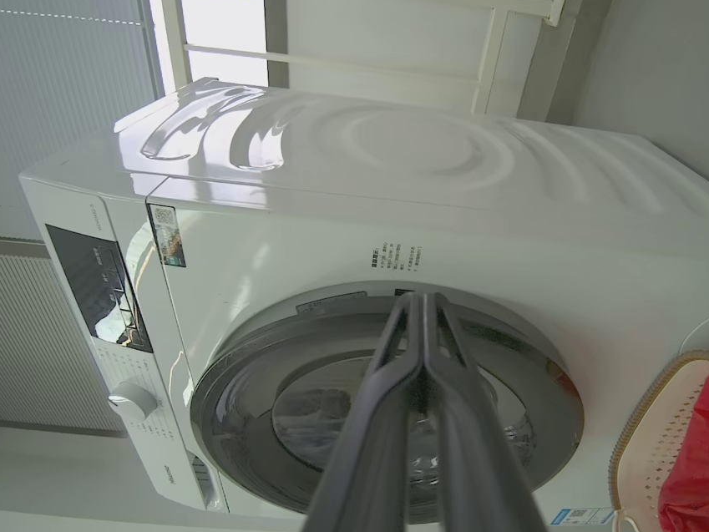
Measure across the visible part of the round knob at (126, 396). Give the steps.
Actual size: about 5.6 cm
Endpoints: (116, 386), (146, 416)
Size in pixels = sqrt((146 - 116)^2 + (416 - 386)^2) = 42 px
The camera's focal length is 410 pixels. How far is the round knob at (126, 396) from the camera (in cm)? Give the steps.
Distance from the camera = focal length * actual size / size in pixels = 410 * 5.6 / 42 = 54.7 cm
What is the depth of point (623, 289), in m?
0.41
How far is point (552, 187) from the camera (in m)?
0.49
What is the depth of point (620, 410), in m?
0.52
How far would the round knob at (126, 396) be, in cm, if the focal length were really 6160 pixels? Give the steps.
Distance from the camera = focal length * actual size / size in pixels = 6160 * 5.6 / 42 = 821.3 cm
